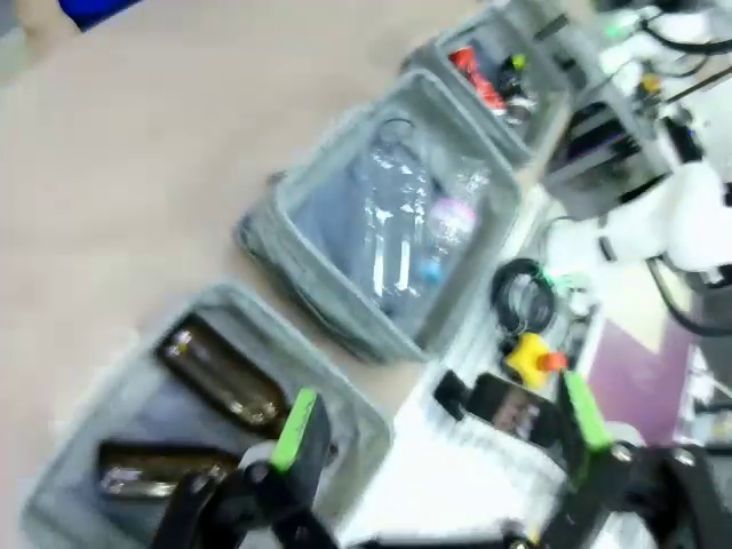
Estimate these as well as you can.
farther target (the spot at pixel (501, 400), the spot at pixel (102, 66)) ... spot at pixel (501, 400)
the spot at pixel (392, 371)/the spot at pixel (633, 142) closer to camera ... spot at pixel (392, 371)
the spot at pixel (240, 430) z-depth (cm) ... 34
Euclidean the spot at pixel (284, 368)–the spot at pixel (240, 430) (cm) ... 7
the spot at pixel (17, 309) camera depth (cm) ... 29
depth at the spot at pixel (284, 368) (cm) ... 39
